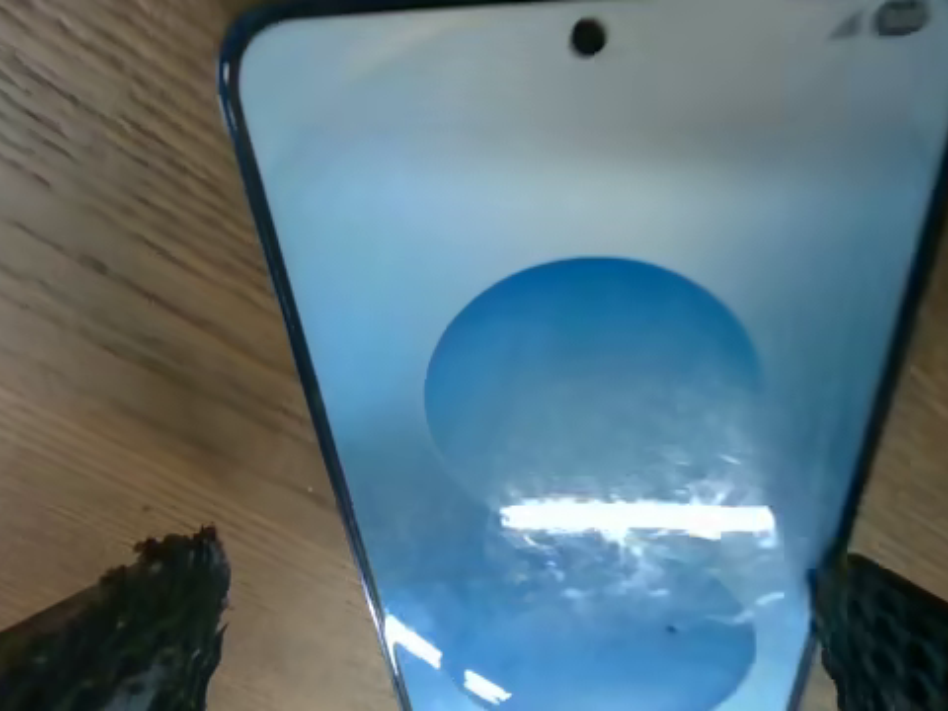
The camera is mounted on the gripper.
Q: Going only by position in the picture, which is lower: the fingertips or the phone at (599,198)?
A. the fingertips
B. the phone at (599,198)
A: A
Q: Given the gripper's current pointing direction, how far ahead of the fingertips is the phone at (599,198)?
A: 0.5 cm
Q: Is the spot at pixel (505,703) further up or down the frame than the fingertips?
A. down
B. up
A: A
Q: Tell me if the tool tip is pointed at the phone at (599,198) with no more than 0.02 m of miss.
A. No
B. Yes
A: A
